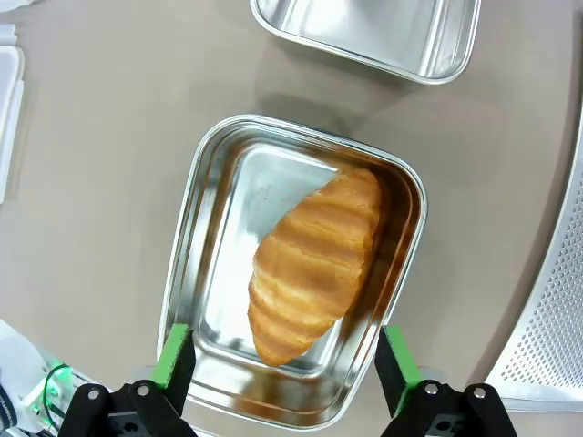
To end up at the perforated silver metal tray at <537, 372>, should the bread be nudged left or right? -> Right
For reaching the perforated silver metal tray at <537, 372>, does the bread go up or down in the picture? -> Down
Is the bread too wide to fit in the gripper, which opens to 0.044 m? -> Yes
